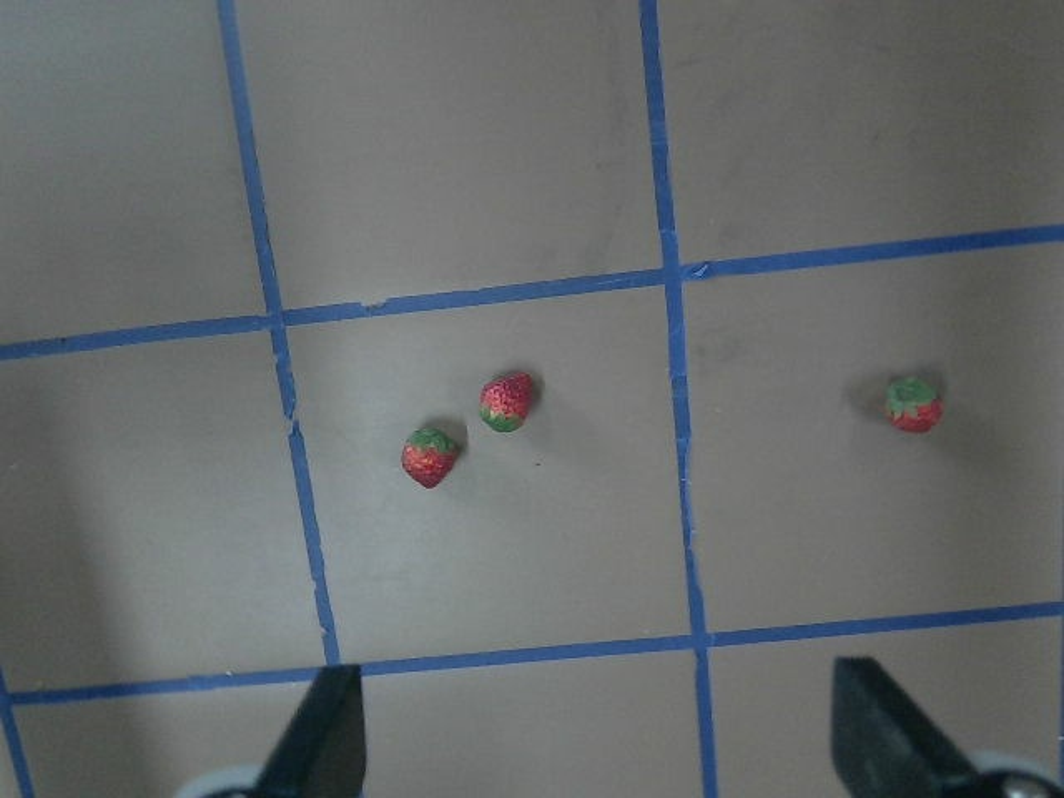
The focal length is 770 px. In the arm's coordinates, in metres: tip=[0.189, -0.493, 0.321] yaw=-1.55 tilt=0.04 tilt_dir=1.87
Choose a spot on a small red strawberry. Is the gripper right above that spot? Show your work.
Small red strawberry: pixel (429, 453)
Going straight down, the gripper lands at: (578, 434)
Error right in the image ≈ -0.088 m
Error up in the image ≈ -0.005 m
Image right, in the arm's axes = (cos(yaw), sin(yaw)) = (cos(-1.55), sin(-1.55)) = (0.021, -1.000)
Image up, in the arm's axes = (-sin(yaw), cos(yaw)) = (1.000, 0.021)
Move = error right * image right + error up * image up = -0.088 * (0.021, -1.000) + (-0.005) * (1.000, 0.021) = (-0.007, 0.088) m
New position = tip + move = (0.189, -0.493) + (-0.007, 0.088) = (0.182, -0.405) m
Length of the move = sqrt((-0.007)^2 + 0.088^2) = 0.088 m
Lined up (within 0.02 m)? 0.088 >= 0.02, so no
